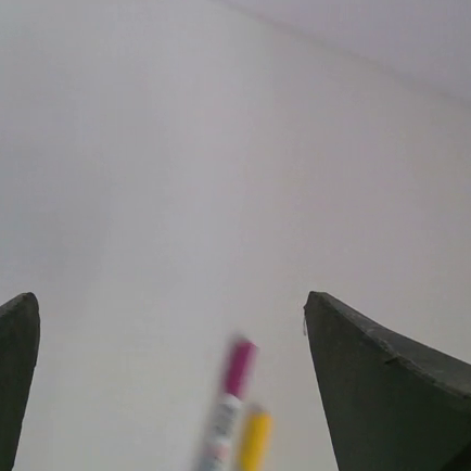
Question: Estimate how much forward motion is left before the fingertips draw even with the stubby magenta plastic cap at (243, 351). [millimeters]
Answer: 77 mm

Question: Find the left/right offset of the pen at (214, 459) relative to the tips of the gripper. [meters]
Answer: right by 0.023 m

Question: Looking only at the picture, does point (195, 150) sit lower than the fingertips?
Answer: no

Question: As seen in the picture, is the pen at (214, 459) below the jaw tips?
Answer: yes

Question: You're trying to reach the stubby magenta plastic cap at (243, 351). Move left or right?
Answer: right

